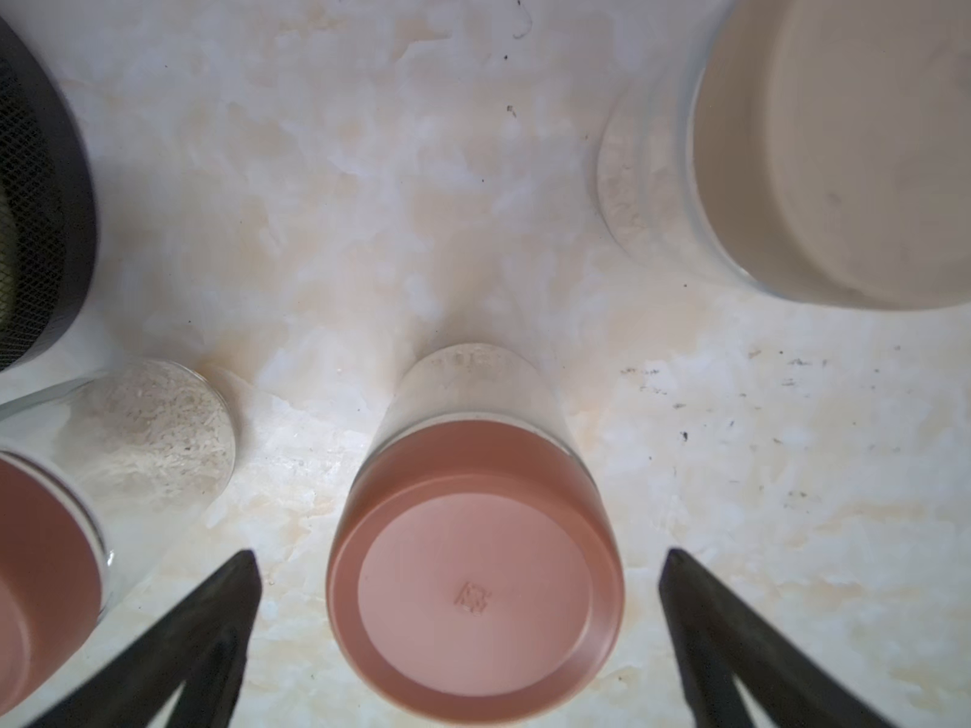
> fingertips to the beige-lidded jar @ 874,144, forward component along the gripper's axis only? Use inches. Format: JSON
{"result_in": 1.1}
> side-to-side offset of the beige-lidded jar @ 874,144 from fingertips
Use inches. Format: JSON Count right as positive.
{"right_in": 3.2}
